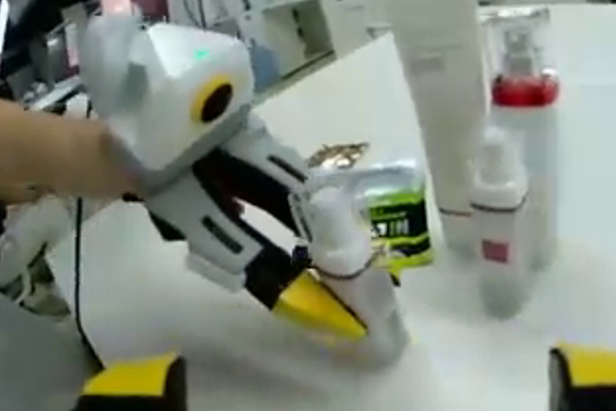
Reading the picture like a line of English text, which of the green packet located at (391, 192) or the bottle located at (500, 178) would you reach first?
The green packet
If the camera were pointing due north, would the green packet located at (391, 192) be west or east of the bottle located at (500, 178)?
West
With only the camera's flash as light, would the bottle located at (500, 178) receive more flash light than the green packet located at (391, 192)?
Yes
